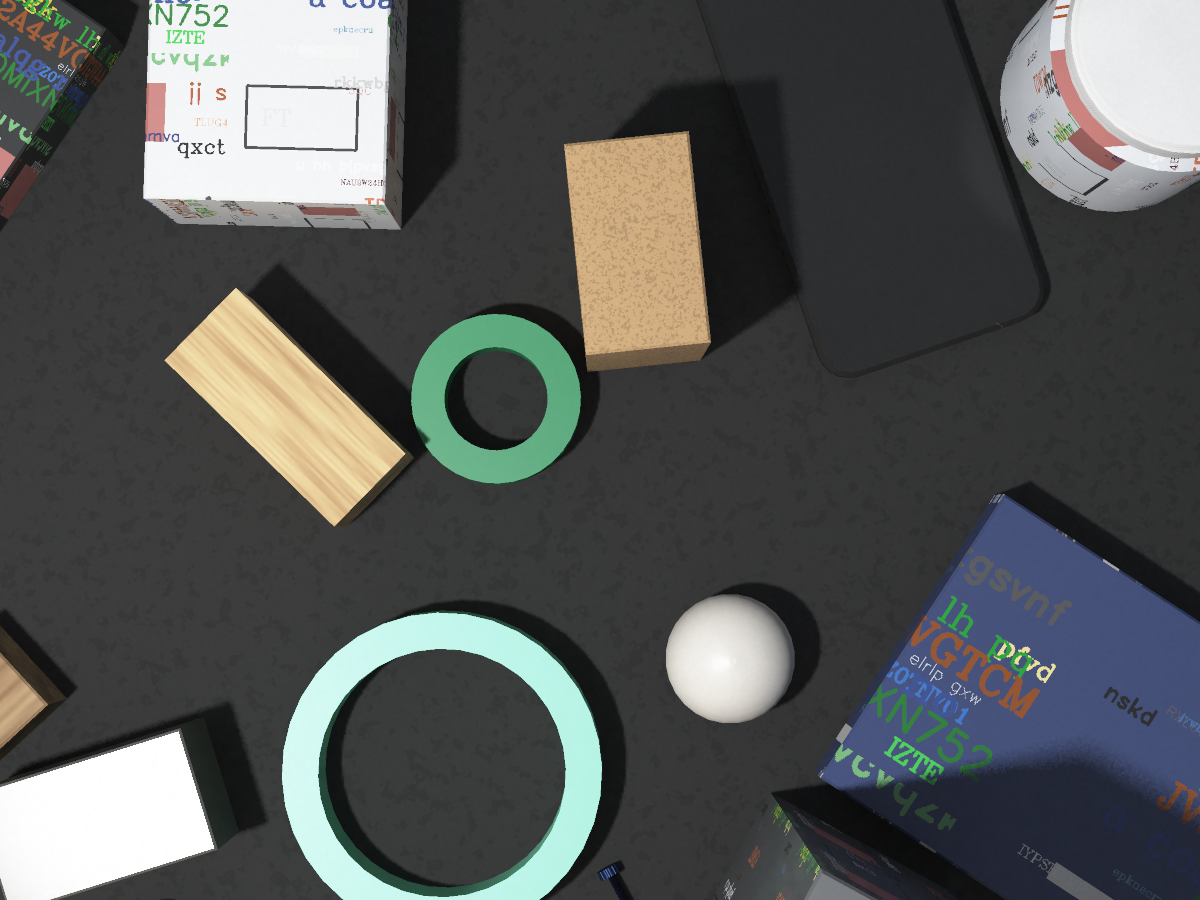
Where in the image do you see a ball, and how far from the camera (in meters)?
(730,658), 0.861 meters

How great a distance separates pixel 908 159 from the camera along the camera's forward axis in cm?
89.7

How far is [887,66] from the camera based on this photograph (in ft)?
2.945

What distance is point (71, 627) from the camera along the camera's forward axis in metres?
0.901

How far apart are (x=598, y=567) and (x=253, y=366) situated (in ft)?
0.420

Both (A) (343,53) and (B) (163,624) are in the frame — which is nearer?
(A) (343,53)

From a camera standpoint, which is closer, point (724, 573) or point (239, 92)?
point (239, 92)

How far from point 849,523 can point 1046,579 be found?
0.215 ft

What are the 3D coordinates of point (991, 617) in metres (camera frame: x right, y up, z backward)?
(0.120, -0.051, -0.877)

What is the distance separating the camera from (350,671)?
0.876 meters

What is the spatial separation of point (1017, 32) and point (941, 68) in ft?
0.097

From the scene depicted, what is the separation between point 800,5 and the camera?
89.8 centimetres

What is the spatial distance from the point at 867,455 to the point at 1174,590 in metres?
0.106

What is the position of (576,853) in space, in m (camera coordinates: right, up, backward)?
(-0.007, -0.124, -0.875)

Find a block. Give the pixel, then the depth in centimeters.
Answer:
(289, 408), 86.0 centimeters

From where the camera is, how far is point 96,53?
0.878m

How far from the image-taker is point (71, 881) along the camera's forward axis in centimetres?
84.7

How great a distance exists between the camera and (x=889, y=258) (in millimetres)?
896
